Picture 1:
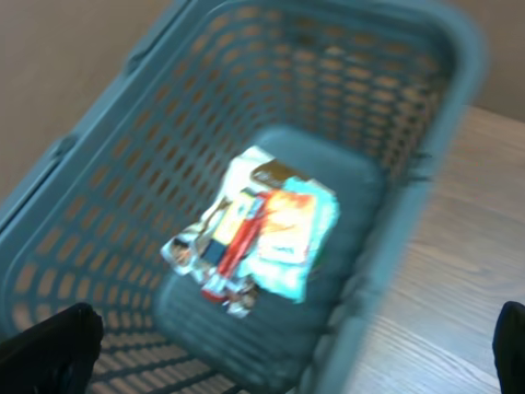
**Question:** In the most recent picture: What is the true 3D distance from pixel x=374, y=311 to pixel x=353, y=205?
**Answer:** 30.1 cm

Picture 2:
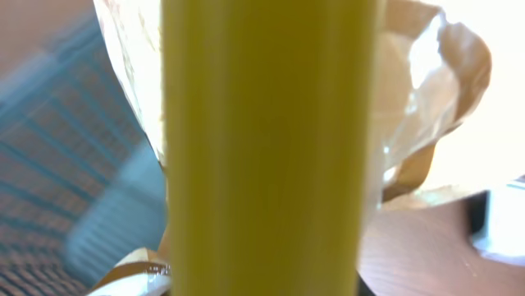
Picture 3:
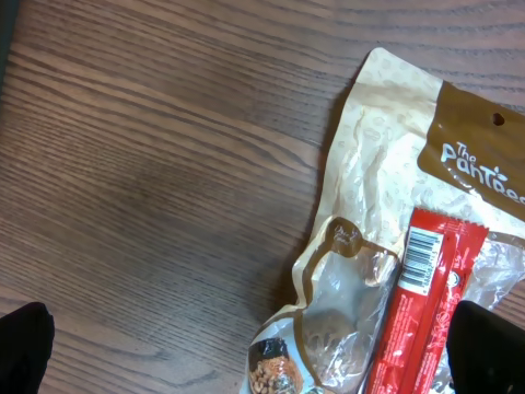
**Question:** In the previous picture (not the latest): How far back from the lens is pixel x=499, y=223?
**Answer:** It's 46.8 cm away.

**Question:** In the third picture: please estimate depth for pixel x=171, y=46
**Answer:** Looks like 21.2 cm.

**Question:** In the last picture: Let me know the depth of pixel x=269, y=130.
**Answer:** Around 21.6 cm.

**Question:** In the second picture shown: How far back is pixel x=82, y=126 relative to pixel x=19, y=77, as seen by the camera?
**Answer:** Close to 9.7 cm.

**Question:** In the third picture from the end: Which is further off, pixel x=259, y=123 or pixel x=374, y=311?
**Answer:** The more distant is pixel x=259, y=123.

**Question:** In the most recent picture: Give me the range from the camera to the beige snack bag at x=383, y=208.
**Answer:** It's roughly 19.0 cm from the lens.

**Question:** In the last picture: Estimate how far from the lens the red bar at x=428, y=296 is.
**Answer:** The camera is 18.7 cm from the red bar at x=428, y=296.

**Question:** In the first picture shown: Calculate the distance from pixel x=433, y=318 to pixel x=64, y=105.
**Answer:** I'd say 53.9 cm.

